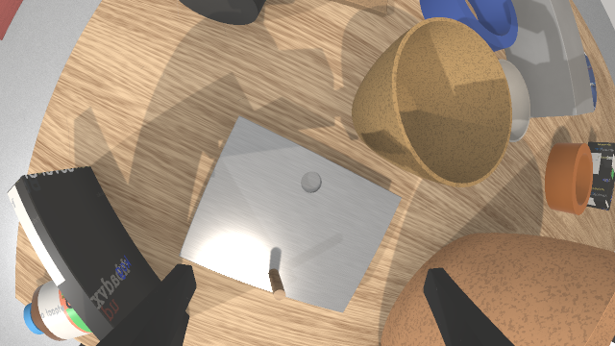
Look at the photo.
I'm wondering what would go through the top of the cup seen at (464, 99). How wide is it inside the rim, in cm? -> 9.3
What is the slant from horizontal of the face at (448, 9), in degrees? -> 90
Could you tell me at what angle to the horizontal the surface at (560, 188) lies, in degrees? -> 90
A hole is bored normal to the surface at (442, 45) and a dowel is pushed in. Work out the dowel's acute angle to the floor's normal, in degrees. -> 83
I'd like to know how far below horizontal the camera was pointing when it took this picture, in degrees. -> 76
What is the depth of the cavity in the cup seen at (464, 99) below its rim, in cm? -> 8.8
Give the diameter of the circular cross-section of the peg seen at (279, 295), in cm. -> 0.8
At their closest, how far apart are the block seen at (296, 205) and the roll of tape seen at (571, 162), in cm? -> 27.6
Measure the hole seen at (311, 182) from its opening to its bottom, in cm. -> 0.4
